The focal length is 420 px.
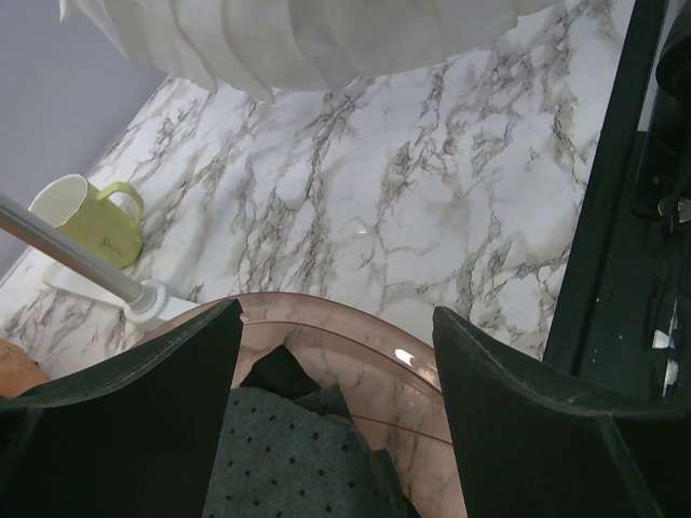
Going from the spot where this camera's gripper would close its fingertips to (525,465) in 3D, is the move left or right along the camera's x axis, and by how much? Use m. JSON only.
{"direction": "right", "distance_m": 0.036}

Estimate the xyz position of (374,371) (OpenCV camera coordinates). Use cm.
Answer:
(2.5, 10.3, 40.4)

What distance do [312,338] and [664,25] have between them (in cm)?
56.3

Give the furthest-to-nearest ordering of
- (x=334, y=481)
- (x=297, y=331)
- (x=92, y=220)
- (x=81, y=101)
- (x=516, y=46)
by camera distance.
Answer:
(x=81, y=101) > (x=516, y=46) > (x=92, y=220) > (x=297, y=331) > (x=334, y=481)

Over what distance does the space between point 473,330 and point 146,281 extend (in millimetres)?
473

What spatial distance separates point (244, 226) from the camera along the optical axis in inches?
21.15

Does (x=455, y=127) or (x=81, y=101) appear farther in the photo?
(x=81, y=101)

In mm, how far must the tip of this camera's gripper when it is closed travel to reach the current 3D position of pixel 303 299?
182

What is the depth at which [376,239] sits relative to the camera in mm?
474

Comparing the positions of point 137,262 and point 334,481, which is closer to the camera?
point 334,481

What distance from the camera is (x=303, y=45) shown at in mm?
318

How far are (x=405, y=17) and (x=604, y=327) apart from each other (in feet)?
1.00

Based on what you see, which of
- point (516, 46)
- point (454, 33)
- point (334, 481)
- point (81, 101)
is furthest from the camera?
point (81, 101)

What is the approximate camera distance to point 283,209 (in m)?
0.53

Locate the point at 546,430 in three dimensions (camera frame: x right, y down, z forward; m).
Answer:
(0.030, 0.025, 0.063)

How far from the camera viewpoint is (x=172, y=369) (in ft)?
0.33

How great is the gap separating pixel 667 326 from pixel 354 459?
0.940ft

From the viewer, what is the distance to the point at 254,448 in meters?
0.30

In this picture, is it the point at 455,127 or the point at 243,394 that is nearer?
the point at 243,394

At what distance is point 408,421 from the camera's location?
37.4 cm

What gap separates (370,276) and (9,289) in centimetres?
53.7

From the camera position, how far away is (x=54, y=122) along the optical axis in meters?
0.64

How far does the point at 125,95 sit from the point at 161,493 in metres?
0.79

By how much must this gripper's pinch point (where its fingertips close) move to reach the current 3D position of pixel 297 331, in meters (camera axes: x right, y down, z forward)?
(-0.047, 0.052, 0.293)

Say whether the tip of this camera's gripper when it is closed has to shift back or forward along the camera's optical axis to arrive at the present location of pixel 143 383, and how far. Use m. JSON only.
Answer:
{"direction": "back", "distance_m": 0.062}

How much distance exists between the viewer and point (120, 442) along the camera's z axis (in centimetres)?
7.9

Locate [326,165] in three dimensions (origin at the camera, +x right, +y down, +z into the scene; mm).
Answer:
(-28, -128, 548)
